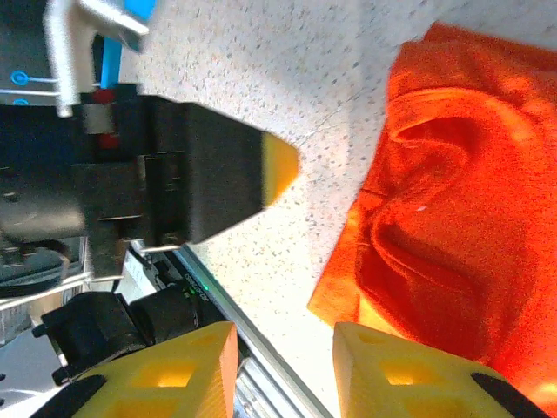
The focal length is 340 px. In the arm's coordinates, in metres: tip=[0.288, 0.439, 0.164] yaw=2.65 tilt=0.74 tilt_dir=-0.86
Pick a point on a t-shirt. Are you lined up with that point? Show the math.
T-shirt: pixel (470, 200)
Going straight down, the gripper lands at: (432, 237)
Error right in the image ≈ 0.016 m
Error up in the image ≈ 0.021 m
Image right, in the arm's axes = (cos(yaw), sin(yaw)) = (cos(2.65), sin(2.65)) = (-0.882, 0.472)
Image up, in the arm's axes = (-sin(yaw), cos(yaw)) = (-0.472, -0.882)
Move = error right × image right + error up × image up = 0.016 × (-0.882, 0.472) + 0.021 × (-0.472, -0.882) = (-0.024, -0.011) m
Target = tip + move = (0.288, 0.439) + (-0.024, -0.011) = (0.264, 0.428) m
Distance to move = √((-0.024)² + (-0.011)²) = 0.026 m
Lined up (within 0.02 m)? 0.026 ≥ 0.02, so no
